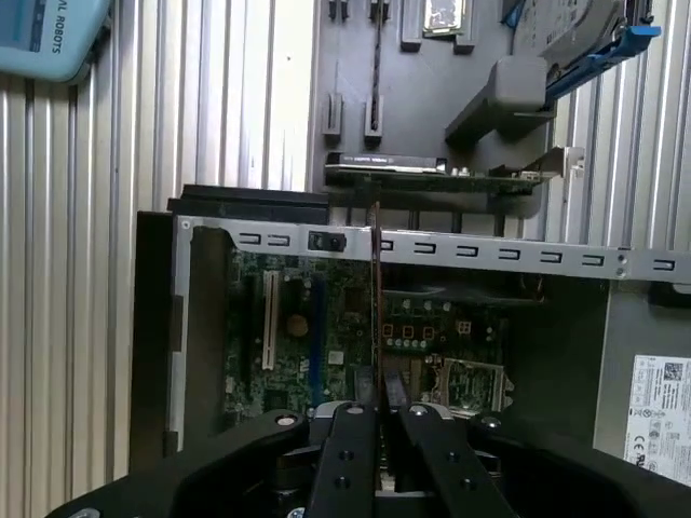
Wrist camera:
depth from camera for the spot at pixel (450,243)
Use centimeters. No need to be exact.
22 centimeters
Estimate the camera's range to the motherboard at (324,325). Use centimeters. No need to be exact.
38 centimeters
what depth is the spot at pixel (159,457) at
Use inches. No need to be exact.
9 inches
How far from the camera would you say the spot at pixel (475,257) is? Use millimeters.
222 millimeters
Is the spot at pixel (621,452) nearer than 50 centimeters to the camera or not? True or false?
True
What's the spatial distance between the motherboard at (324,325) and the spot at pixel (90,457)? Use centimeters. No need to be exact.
26 centimeters
